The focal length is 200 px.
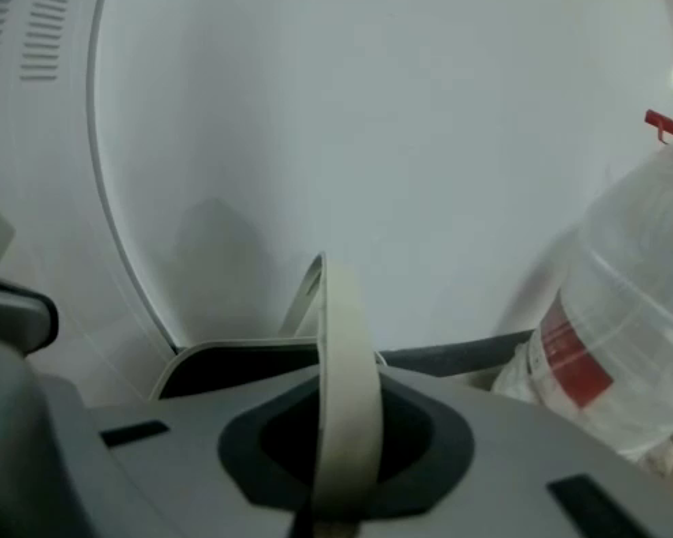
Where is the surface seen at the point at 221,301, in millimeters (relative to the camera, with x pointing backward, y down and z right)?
(-280, 49, -170)

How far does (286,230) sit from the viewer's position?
0.23 meters

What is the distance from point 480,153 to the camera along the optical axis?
17.1 cm

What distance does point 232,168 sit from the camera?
0.621ft

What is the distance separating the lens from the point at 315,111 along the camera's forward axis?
16.2cm

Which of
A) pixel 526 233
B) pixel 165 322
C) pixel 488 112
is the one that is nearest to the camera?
pixel 488 112

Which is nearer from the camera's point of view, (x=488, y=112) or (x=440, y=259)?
(x=488, y=112)

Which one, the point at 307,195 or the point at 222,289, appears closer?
the point at 307,195

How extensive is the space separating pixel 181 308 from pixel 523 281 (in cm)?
55.2

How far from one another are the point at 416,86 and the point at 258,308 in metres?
0.33

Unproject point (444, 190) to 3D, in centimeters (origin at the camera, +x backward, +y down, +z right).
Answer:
(-19.5, -8.5, 11.6)

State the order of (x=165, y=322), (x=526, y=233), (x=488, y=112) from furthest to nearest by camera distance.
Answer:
(x=165, y=322) → (x=526, y=233) → (x=488, y=112)

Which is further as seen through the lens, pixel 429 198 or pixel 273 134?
pixel 429 198

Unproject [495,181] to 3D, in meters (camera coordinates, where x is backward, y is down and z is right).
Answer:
(-0.185, -0.099, 0.180)

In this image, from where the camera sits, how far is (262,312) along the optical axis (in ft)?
0.95

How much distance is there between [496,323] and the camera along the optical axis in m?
0.30

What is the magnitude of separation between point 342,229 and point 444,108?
16.5 centimetres

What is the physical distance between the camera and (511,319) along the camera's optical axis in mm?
298

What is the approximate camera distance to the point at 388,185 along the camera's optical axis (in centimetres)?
19.7

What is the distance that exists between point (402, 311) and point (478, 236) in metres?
0.14

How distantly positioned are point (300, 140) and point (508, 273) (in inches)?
12.80

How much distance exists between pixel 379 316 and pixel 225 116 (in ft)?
1.01

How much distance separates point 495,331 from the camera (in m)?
0.31
